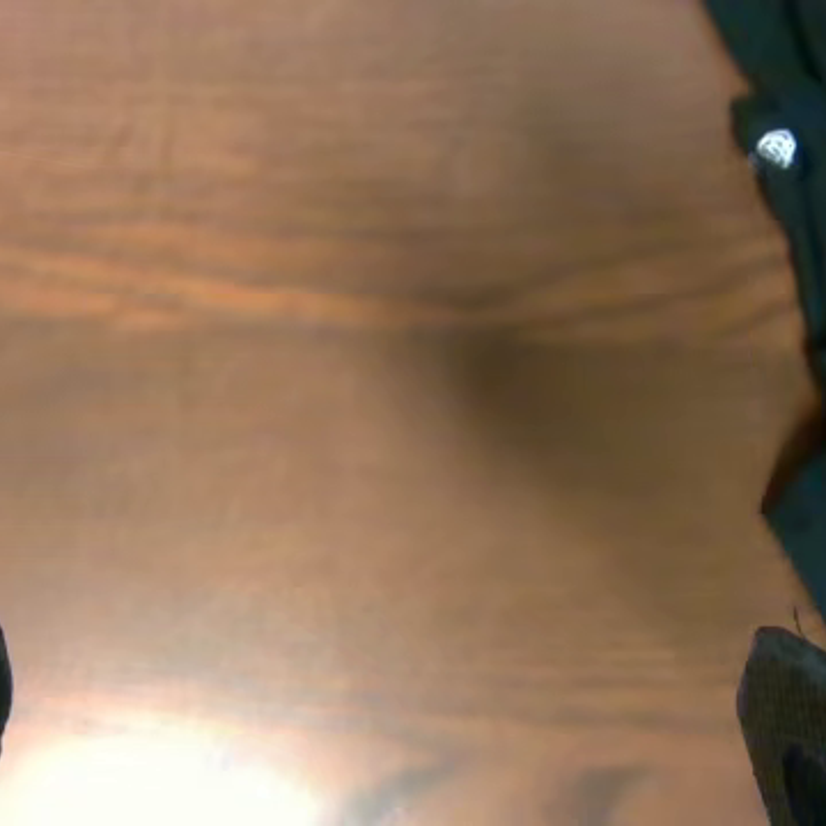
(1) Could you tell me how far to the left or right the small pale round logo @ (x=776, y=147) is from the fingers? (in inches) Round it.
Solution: Right by 7 inches.
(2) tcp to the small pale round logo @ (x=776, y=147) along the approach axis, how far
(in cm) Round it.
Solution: 30 centimeters.
